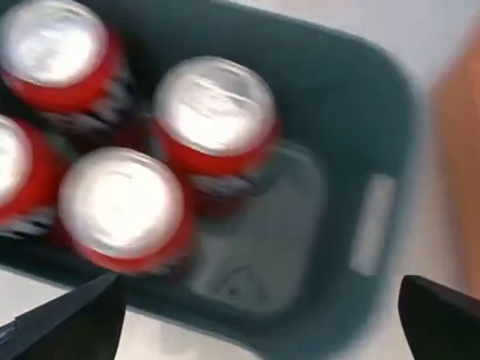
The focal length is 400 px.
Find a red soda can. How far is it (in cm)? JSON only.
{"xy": [214, 112], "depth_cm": 20.9}
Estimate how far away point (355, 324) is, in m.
0.197
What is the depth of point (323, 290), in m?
0.269
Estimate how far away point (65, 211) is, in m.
0.206
